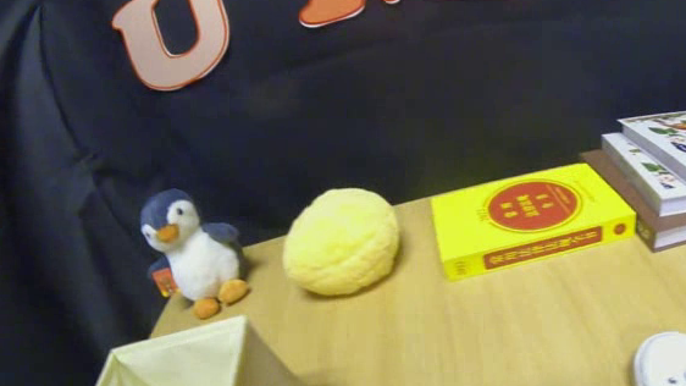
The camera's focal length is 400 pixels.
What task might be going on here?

Possibly tidying or sorting tabletop items

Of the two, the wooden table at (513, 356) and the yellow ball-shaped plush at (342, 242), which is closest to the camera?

wooden table

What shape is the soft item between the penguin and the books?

Round, like a ball

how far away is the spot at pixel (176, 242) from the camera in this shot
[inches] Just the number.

23.5

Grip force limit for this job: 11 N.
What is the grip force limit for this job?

The grip force limit is 11 N.

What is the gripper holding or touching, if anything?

Nothing that can be seen

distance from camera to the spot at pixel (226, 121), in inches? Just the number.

31.9

